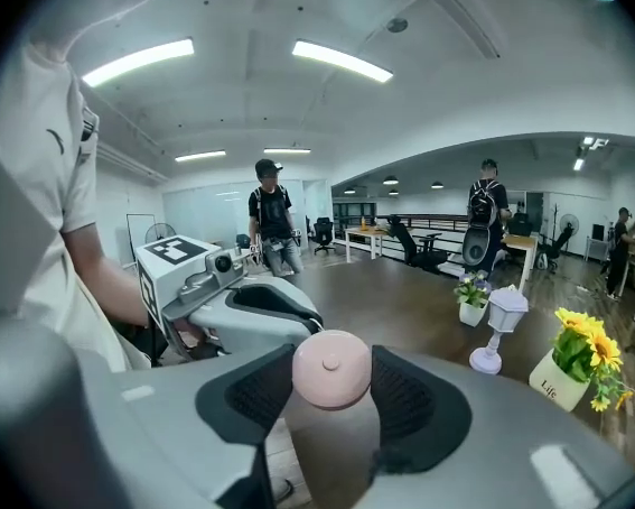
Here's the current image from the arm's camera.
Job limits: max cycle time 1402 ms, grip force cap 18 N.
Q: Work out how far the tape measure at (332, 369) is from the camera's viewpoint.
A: 0.08 m from the camera.
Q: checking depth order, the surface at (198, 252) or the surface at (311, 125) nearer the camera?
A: It looks like the surface at (198, 252) is nearer.
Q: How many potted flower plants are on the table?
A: There are two potted flower plants on the table.
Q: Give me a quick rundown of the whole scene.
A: A gripper is holding a round pink object above a dark table in a large office-like room. Potted flowers and a pale purple lantern-shaped object stand on the table. Several people are around, some wearing backpack-style gear, with desks and office chairs behind them.
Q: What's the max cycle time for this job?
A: 1402 ms
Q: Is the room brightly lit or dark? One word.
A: Bright
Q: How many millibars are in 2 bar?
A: 2000 millibars
